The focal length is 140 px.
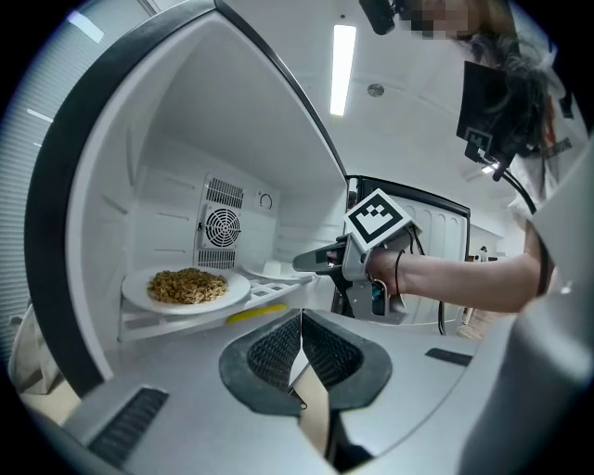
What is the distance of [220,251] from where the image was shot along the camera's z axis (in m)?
0.277

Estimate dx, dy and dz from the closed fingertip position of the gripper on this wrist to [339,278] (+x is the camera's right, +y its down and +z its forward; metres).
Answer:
(0.059, 0.015, 0.113)

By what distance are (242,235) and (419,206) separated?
463 mm

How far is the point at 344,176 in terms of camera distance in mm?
309

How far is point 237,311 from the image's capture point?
0.128 meters

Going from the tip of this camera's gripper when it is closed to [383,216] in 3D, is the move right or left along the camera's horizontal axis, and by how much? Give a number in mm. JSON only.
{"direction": "right", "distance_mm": 94}

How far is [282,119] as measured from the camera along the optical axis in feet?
0.480

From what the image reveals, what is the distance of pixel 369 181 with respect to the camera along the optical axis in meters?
0.307

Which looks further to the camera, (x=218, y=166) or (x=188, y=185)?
(x=218, y=166)

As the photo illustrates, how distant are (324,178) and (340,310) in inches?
12.60

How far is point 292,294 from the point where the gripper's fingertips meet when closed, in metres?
0.288

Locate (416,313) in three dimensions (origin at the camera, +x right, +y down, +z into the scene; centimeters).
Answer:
(32.3, 20.7, 29.0)

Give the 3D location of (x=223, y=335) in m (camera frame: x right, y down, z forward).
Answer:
(-0.042, 0.055, 0.064)

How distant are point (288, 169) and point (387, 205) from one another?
213 millimetres

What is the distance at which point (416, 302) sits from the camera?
29.4 centimetres

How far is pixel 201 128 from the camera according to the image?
0.151 metres

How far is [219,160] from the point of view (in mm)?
244

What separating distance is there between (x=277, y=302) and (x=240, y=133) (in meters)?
0.412

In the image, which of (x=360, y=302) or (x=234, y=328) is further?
(x=360, y=302)

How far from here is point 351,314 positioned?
30.1cm

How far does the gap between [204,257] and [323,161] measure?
0.296 meters

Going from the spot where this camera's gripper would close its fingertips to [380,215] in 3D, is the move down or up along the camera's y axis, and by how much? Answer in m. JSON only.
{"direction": "up", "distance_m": 0.080}

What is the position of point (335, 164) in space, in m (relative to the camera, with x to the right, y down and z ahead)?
(0.070, -0.140, 0.246)

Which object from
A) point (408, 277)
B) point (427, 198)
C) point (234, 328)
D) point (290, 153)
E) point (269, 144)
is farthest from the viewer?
point (427, 198)

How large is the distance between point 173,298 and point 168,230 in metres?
0.153

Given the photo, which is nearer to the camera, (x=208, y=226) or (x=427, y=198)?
(x=208, y=226)

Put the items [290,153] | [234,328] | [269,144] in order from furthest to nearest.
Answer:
[290,153], [269,144], [234,328]
